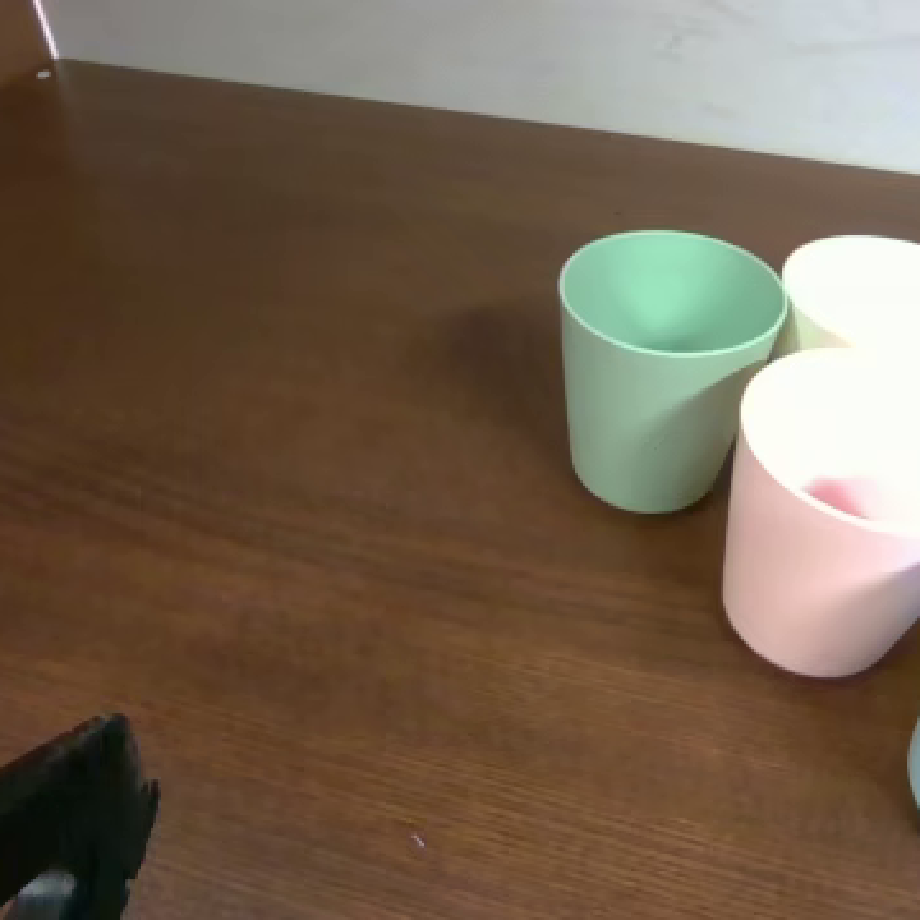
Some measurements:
Suppose someone pokes the green cup seen at x=670, y=297 so it slides left in the picture; does it go toward the centre or away from the centre of the frame?
toward the centre
Always grabbing the rightmost remaining item in view, which of the green cup seen at x=670, y=297 or the soft pink plastic cup seen at x=882, y=471 gets picked second?
the green cup
Suppose a robot drags the soft pink plastic cup seen at x=882, y=471 a little to the left. Relative to the image, is that toward the centre or away from the centre?
toward the centre
